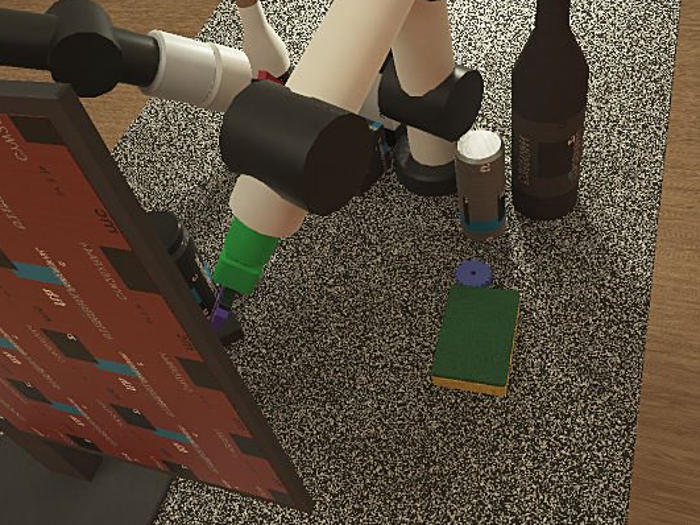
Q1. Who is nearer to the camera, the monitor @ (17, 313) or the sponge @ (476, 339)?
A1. the monitor

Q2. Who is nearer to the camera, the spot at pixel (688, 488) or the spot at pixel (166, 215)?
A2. the spot at pixel (166, 215)

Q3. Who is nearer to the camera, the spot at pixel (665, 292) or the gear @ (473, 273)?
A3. the gear @ (473, 273)

